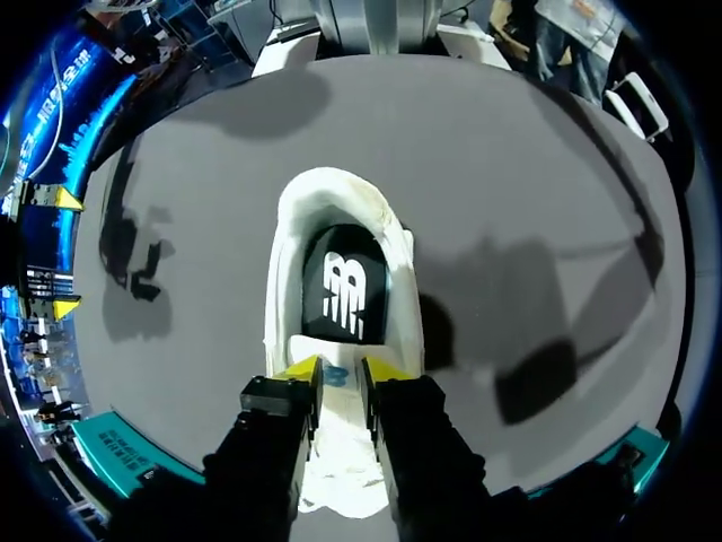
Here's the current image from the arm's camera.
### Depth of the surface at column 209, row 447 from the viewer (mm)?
213 mm.

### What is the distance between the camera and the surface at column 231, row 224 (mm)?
229 mm.

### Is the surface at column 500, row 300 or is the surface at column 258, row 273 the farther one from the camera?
The surface at column 258, row 273.

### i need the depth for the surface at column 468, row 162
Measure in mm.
198 mm.

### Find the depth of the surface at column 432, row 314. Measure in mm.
192 mm.

